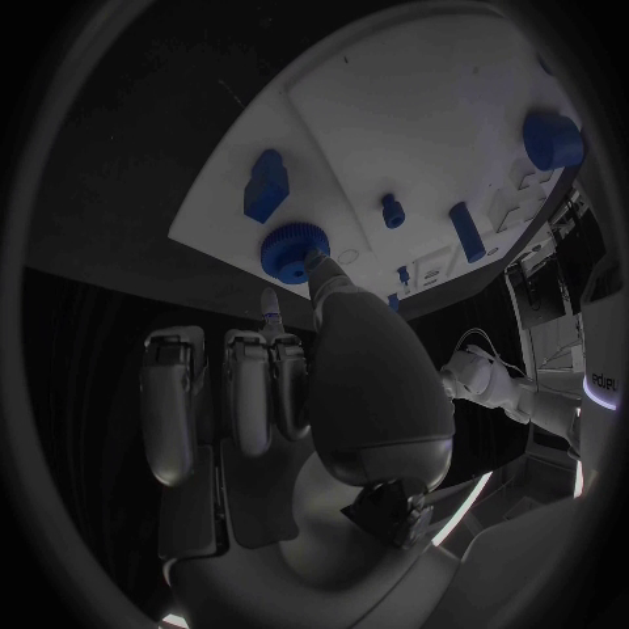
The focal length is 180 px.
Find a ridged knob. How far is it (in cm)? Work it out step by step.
Position in the image: (295, 248)
Edges: (272, 276), (313, 225)
Size in pixels = sqrt((313 - 272)^2 + (276 - 225)^2) = 65 px
Actual size ≈ 5.1 cm
Depth = focal length * actual size / size in pixels = 180 * 5.1 / 65 = 14.1 cm
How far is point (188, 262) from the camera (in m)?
0.143
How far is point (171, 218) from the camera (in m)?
0.097
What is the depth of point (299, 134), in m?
0.071
